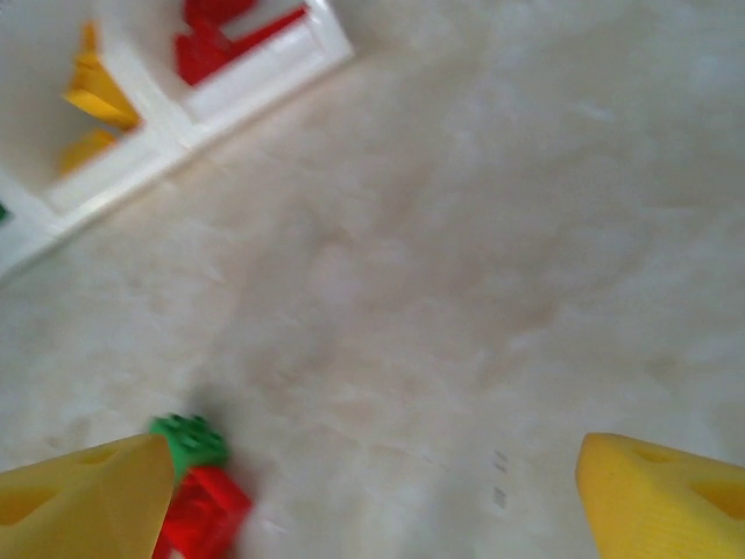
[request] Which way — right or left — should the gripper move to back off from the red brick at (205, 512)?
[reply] right
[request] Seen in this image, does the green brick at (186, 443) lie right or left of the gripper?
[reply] left
